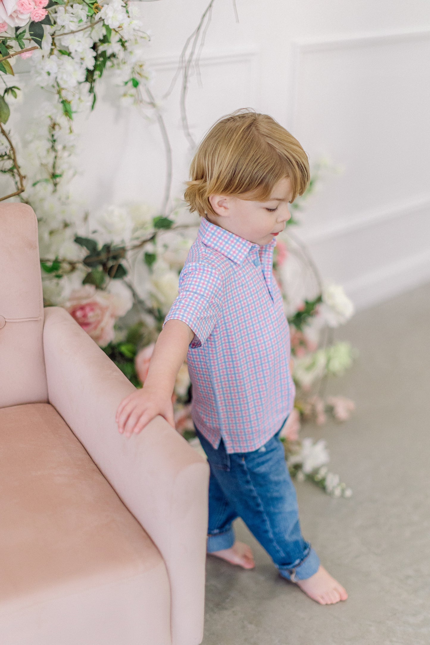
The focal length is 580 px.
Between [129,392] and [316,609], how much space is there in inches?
28.7

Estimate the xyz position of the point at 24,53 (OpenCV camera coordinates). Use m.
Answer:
(-0.39, -0.55, 1.19)

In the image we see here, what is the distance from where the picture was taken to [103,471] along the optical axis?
1.03 metres

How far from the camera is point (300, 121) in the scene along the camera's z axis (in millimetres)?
2066

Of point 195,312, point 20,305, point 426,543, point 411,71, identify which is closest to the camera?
point 195,312

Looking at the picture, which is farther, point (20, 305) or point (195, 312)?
point (20, 305)

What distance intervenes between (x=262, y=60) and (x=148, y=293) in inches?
32.0

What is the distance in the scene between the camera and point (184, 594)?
885 mm

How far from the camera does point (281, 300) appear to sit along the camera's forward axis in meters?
1.25

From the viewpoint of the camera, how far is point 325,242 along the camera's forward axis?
2.42 m

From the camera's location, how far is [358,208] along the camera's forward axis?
250cm

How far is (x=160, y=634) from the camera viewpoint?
2.98 ft

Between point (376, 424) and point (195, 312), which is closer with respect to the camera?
point (195, 312)

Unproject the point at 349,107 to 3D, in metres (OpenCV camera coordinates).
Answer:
(0.51, -0.82, 2.22)

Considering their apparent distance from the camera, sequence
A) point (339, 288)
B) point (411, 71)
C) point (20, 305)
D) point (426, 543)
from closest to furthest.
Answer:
1. point (20, 305)
2. point (426, 543)
3. point (339, 288)
4. point (411, 71)

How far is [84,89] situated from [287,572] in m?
1.25

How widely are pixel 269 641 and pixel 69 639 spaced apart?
1.83ft

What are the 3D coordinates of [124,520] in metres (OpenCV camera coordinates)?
(-0.14, 0.31, 0.92)

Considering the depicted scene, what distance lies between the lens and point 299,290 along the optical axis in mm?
2332

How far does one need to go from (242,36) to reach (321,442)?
1236 millimetres

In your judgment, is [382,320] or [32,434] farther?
[382,320]

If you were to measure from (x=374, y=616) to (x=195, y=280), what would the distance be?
0.87m

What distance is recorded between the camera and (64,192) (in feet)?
4.71
